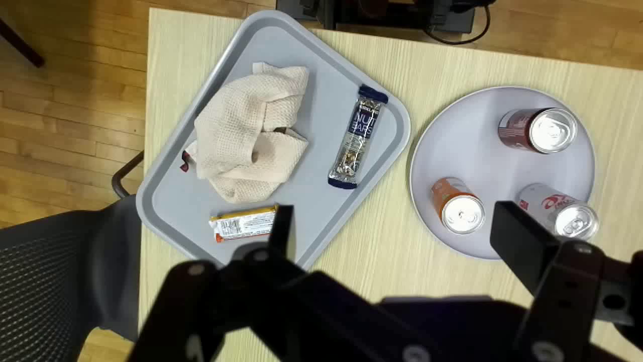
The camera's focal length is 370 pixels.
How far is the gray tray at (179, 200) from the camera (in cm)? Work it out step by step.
Physical size ≈ 30.3 cm
Opposite edges: (192, 101), (347, 220)
Size in pixels = √((347 − 192)² + (220 − 101)²) = 195 px
Depth = focal length × physical size / size in pixels = 370 × 30.3 / 195 = 57.5 cm
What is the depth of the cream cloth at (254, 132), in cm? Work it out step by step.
Physical size ≈ 14.8 cm
Opposite edges: (196, 132), (296, 133)
Size in pixels = √((296 − 196)² + (133 − 132)²) = 100 px
Depth = focal length × physical size / size in pixels = 370 × 14.8 / 100 = 54.8 cm
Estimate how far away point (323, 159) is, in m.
0.58
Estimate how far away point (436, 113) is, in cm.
55.2
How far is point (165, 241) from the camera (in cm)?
64.0
